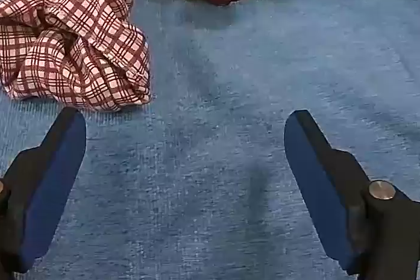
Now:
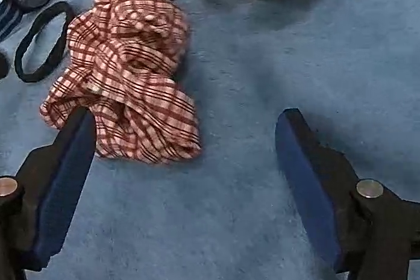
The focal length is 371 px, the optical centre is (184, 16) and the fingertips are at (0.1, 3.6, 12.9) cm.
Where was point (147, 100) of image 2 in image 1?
[117, 40]
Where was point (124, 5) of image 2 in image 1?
out of view
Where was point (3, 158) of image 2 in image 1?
out of view
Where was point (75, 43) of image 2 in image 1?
out of view
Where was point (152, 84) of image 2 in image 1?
[125, 27]
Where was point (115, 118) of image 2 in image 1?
[65, 52]
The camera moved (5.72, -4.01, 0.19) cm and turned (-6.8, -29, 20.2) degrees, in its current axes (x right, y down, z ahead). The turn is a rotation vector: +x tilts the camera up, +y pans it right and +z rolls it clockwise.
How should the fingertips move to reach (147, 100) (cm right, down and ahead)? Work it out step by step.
Same point in image 1: (117, 40)
Lens distortion: small
Corrected for the turn = (117, 40) rotated by (6.8, 29, -20.2) degrees = (311, -16)
Disparity in x = 311 - 147 = 164 px
Pixels from centre = 311 - 184 = 127 px
Depth = (focal length * move right - pixels from centre * move ahead) / disparity = (371 * 5.72 - 127 * 0.19) / 164 = (2122.12 - 24.13) / 164 = 2097.99 / 164 = 12.8 cm
Right of the camera = (x - centre x) * depth / focal length = (147 - 184) * 12.8 / 371 = -1.3 cm
Down from the camera = (y - centre y) * depth / focal length = (100 - 16) * 12.8 / 371 = 2.9 cm
Offset = (right, down, depth) - fingertips = (-1.3, 2.9, 12.8) - (0.1, 3.6, 12.9) = (-1.4, -0.7, -0.1) cm
Is that point where the fingertips would close? yes
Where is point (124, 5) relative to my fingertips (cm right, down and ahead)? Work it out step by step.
Same point in image 1: out of view, so can't triangulate
Estimated depth ~ 16.0 cm
Right of the camera = (x - centre x) * depth / focal length = (124 - 184) * 16.0 / 371 = -2.6 cm
Down from the camera = (y - centre y) * depth / focal length = (5 - 16) * 16.0 / 371 = -0.5 cm
Offset = (right, down, depth) - fingertips = (-2.6, -0.5, 16.0) - (0.1, 3.6, 12.9) = (-2.7, -4.1, 3.1) cm
Is that point where the fingertips would close? no
